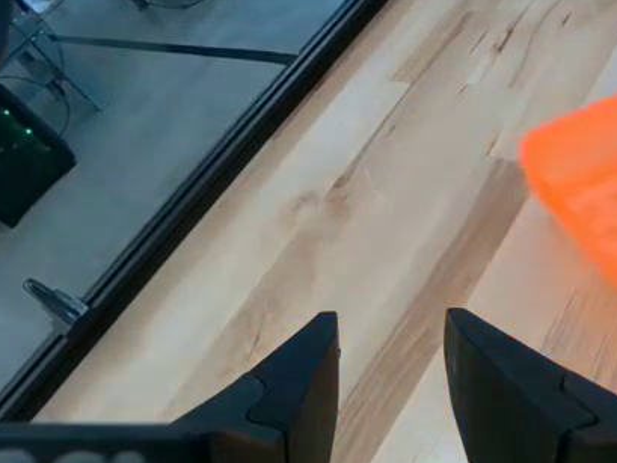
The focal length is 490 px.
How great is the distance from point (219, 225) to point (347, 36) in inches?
8.72

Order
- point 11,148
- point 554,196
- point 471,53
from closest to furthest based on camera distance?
point 554,196, point 471,53, point 11,148

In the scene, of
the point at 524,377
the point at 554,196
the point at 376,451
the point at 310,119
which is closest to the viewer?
the point at 524,377

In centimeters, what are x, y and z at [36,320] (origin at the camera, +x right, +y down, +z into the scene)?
(-100.6, 33.4, 188.9)

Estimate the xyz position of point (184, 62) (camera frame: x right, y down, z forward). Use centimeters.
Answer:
(-65.1, -89.8, 269.5)

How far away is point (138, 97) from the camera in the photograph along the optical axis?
2.67m

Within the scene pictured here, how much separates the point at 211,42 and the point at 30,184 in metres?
1.15

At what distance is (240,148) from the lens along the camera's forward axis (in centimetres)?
41.1

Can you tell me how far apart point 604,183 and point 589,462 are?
0.786ft

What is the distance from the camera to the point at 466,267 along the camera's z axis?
0.866ft

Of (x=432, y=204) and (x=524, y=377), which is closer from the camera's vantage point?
(x=524, y=377)

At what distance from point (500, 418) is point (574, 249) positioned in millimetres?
201

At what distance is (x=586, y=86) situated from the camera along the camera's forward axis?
0.998ft

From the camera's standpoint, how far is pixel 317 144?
0.39 m

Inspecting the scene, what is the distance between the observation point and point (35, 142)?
7.922 feet

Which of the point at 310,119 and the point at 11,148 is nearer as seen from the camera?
the point at 310,119

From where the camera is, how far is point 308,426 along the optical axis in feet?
0.22

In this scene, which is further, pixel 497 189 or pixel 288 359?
pixel 497 189

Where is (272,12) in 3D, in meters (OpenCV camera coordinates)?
(-0.181, -1.129, 2.584)

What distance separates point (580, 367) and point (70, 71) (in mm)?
3688

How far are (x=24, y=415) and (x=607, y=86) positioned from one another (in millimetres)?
442

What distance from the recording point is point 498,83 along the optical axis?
0.34 m

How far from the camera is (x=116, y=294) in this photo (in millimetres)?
368
